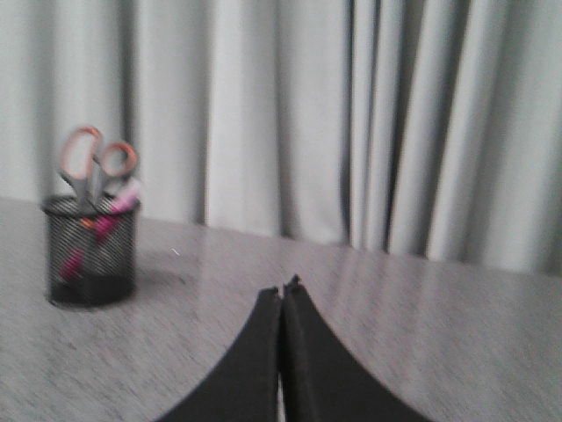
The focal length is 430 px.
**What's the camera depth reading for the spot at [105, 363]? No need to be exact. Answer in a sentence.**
Measured from the camera, the spot at [105, 363] is 326 mm away.

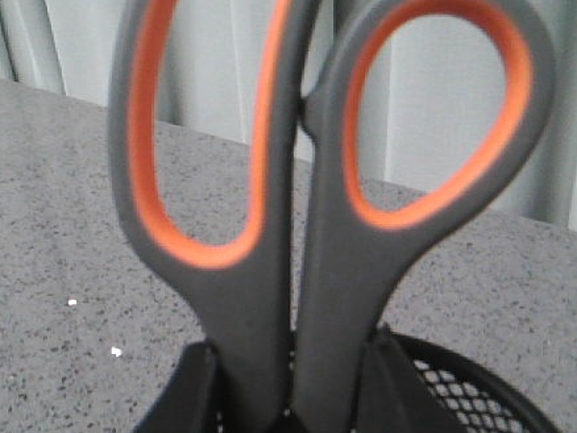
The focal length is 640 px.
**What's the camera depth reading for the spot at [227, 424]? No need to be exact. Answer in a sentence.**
Measured from the camera, the spot at [227, 424] is 120 mm away.

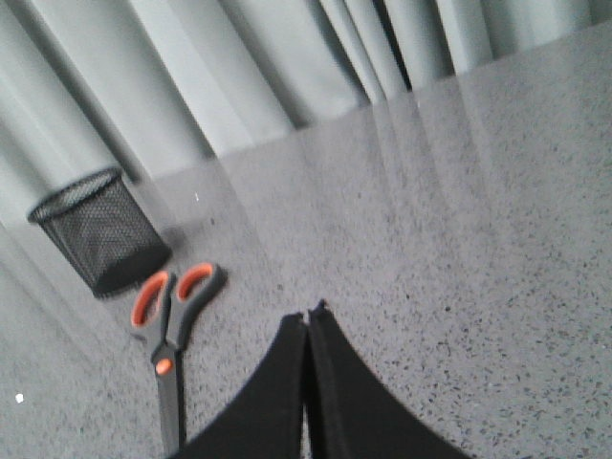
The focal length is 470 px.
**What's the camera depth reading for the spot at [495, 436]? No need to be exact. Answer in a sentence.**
Measured from the camera, the spot at [495, 436] is 190 mm away.

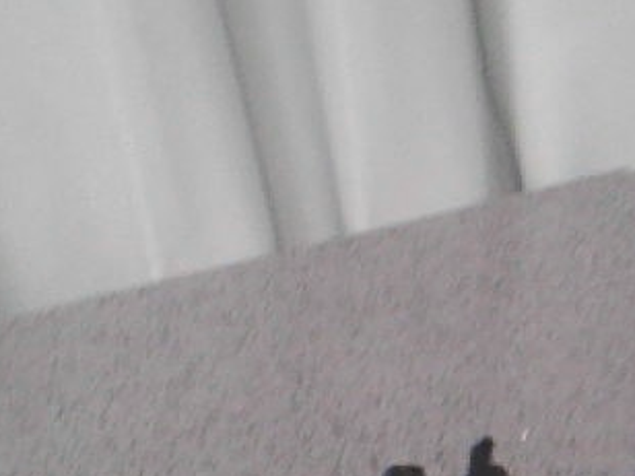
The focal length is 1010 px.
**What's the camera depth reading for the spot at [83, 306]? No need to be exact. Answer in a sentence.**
Measured from the camera, the spot at [83, 306] is 565 mm away.

